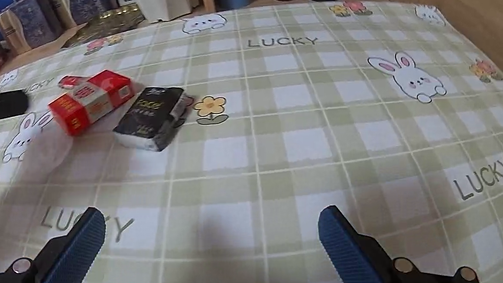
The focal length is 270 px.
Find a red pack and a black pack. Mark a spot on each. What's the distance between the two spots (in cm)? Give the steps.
Red pack: at (89, 105), depth: about 25.3 cm
Black pack: at (152, 118), depth: about 23.0 cm
Difference across the image: about 7.6 cm
Depth difference = 25.3 - 23.0 = 2.3 cm
Distance = sqrt(difference across the image^2 + depth difference^2) = sqrt(7.6^2 + 2.3^2) = 7.9 cm
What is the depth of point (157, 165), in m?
0.216
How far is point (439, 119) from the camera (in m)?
0.189
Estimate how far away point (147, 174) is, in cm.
21.2
